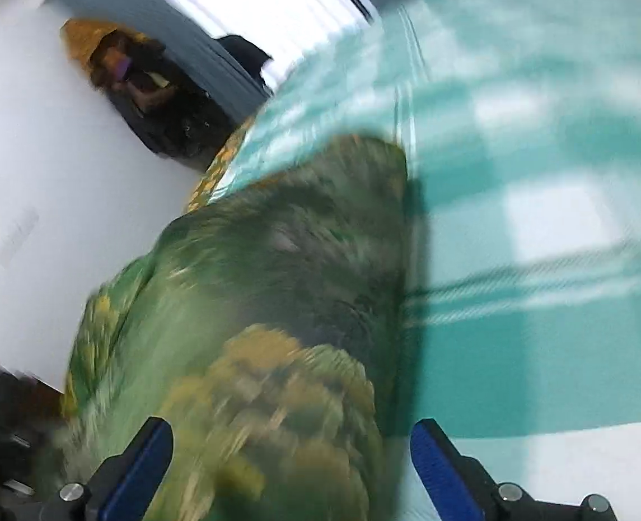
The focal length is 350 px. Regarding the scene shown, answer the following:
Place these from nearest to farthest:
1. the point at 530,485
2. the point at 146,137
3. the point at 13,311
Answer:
the point at 530,485, the point at 13,311, the point at 146,137

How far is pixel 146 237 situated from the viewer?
1.966 meters

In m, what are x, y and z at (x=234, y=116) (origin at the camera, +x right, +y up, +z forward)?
(-0.565, 1.021, 2.202)

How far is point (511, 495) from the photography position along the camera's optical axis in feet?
0.200

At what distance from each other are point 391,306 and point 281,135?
1.757ft

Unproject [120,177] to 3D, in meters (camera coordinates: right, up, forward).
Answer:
(-1.227, 0.573, 1.870)

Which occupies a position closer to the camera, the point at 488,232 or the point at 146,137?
the point at 488,232

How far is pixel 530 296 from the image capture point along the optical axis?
0.525ft

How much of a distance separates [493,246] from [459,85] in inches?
10.29

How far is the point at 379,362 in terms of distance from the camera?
14.8 centimetres

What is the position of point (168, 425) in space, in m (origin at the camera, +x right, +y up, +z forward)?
(-0.050, -0.053, 0.095)

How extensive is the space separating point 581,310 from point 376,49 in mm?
780

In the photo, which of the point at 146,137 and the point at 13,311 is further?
the point at 146,137

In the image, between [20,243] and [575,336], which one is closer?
[575,336]

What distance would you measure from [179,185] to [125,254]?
0.658 metres

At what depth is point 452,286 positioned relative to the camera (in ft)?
0.644

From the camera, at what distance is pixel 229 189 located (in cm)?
61.2

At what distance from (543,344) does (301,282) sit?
124 millimetres

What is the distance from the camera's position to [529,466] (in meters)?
0.106

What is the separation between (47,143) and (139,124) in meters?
0.601

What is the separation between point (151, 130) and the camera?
6.244 feet

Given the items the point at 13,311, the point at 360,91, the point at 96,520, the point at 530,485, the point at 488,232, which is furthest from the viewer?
the point at 13,311

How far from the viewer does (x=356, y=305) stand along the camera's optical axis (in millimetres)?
158
